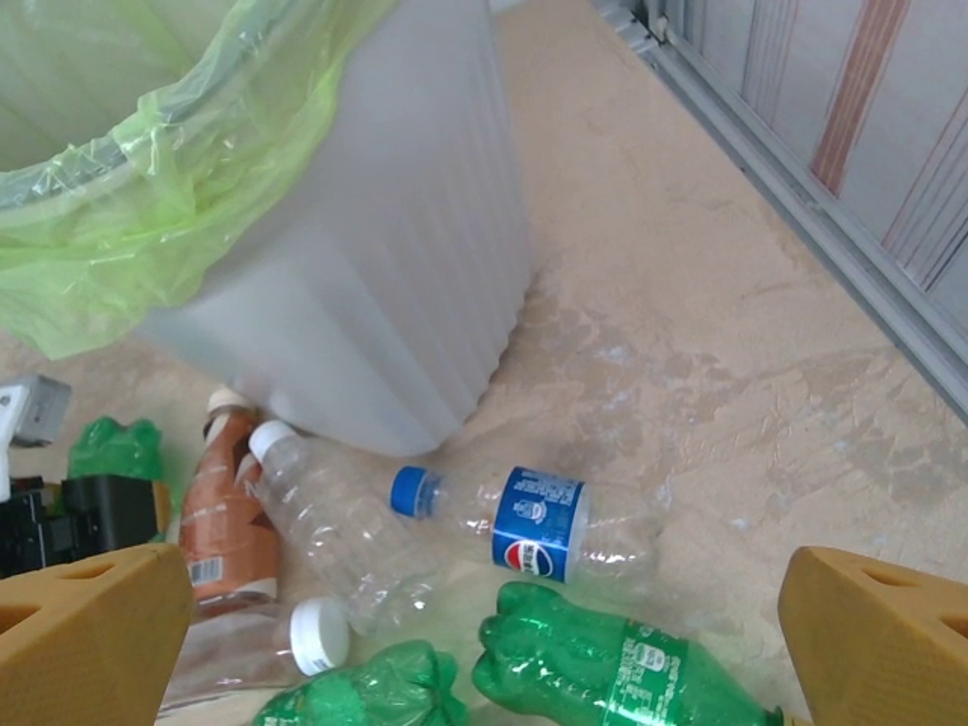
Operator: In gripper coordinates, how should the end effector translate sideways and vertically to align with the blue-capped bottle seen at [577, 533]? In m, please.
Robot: Move 0.048 m to the right and 0.149 m down.
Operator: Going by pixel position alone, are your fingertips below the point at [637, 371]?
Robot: Yes.
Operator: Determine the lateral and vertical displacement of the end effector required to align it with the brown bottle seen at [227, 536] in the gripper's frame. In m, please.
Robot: Aligning the claw with the brown bottle seen at [227, 536] in the gripper frame takes 0.157 m to the left and 0.186 m down.
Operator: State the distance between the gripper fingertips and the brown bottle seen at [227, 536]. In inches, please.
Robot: It's 12.5 in.
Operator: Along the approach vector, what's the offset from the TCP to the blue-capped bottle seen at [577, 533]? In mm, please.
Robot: About 170 mm.
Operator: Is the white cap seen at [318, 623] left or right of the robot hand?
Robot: I'm going with left.
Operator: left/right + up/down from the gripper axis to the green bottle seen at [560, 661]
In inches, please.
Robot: In the gripper's own frame, pointing the fingers straight at the green bottle seen at [560, 661] calls for a shift of 1.4 in to the right and 7.4 in down.
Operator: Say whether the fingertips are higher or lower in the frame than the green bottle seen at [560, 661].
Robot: In the frame, the fingertips appear higher than the green bottle seen at [560, 661].
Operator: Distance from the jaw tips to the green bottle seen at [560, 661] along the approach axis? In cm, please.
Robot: 12.3 cm along the approach axis.
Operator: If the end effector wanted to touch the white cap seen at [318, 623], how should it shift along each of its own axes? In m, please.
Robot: The fingertips will meet the white cap seen at [318, 623] after a gripper-frame move of 0.093 m to the left, 0.207 m down and 0.158 m forward.
